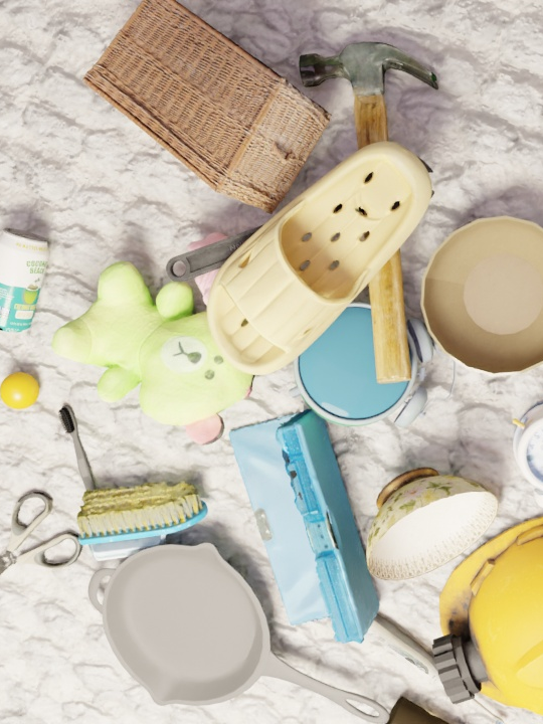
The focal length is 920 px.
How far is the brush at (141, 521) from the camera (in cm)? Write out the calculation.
Opposite edges: (78, 527), (206, 512)
Physical size across the line of sight ≈ 13.9 cm
Size in pixels = √((206 − 78)² + (527 − 512)²) = 129 px
Distance = focal length × physical size ÷ size in pixels = 920 × 13.9 ÷ 129 = 99.1 cm
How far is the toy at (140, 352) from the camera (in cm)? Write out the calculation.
Opposite edges: (99, 275), (249, 392)
Physical size across the line of sight ≈ 19.4 cm
Size in pixels = √((249 − 99)² + (392 − 275)²) = 190 px
Distance = focal length × physical size ÷ size in pixels = 920 × 19.4 ÷ 190 = 93.9 cm
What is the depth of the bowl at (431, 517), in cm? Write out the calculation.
Opposite edges: (370, 523), (492, 523)
Physical size across the line of sight ≈ 12.2 cm
Size in pixels = 492 − 370 = 122 px
Distance = focal length × physical size ÷ size in pixels = 920 × 12.2 ÷ 122 = 92.0 cm
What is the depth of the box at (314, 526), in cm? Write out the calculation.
Opposite edges: (274, 418), (343, 643)
Physical size across the line of sight ≈ 24.2 cm
Size in pixels = √((343 − 274)² + (643 − 418)²) = 235 px
Distance = focal length × physical size ÷ size in pixels = 920 × 24.2 ÷ 235 = 94.7 cm
